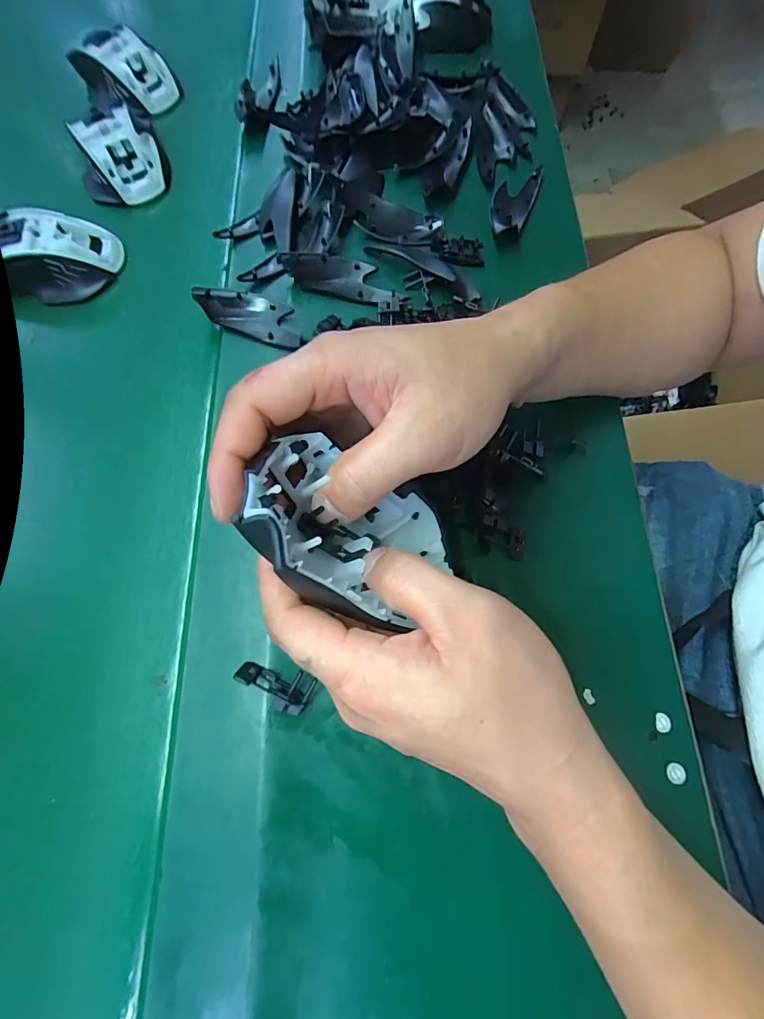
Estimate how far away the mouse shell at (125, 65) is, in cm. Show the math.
Endpoints: (90, 32), (164, 114)
Real span: about 10.3 cm
Apparent span = sqrt((164 - 90)^2 + (114 - 32)^2) = 110 px
Focal length: about 440 px
Depth = focal length * real span / apparent span = 440 * 10.3 / 110 = 41.2 cm
